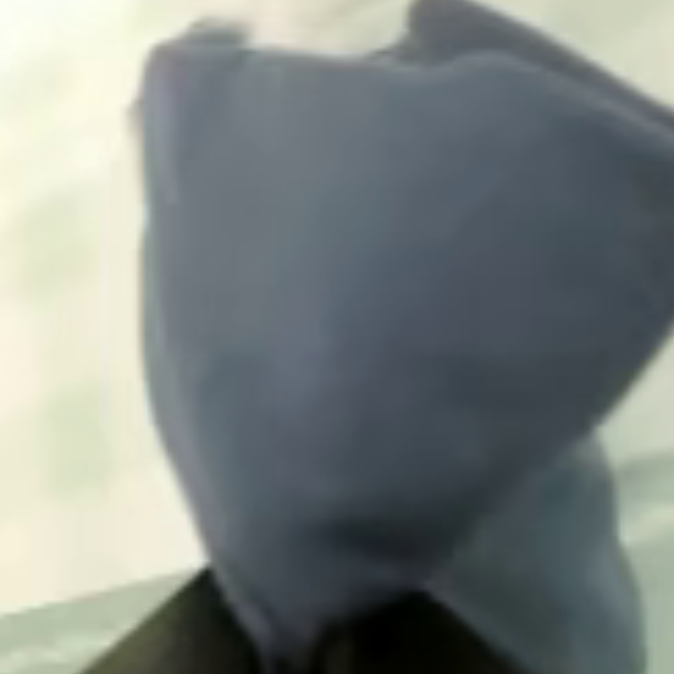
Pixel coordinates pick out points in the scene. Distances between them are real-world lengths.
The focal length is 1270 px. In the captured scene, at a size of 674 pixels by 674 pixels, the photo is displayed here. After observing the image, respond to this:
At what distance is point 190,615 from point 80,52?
370 mm

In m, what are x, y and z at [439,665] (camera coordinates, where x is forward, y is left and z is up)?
(0.144, -0.011, -0.037)

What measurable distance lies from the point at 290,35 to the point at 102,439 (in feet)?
0.551

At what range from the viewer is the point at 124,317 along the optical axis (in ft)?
1.555

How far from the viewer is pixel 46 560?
0.498 m

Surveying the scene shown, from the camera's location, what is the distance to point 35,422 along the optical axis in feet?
1.646

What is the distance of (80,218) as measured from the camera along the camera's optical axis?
48.7 centimetres

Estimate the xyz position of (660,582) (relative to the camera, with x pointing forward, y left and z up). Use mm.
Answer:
(356, -89, -68)

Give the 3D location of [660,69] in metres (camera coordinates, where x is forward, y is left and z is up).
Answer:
(0.351, -0.089, 0.074)

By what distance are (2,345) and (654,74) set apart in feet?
0.943

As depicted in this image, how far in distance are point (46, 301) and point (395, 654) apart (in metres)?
0.375

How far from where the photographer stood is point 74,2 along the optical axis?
1.610 feet

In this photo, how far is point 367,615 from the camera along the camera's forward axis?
0.158 meters

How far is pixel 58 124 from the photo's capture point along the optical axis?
1.624 ft

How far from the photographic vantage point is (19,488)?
50.7 centimetres

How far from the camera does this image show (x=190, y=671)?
141 mm

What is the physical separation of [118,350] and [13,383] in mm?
61

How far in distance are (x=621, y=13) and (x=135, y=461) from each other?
0.236 metres
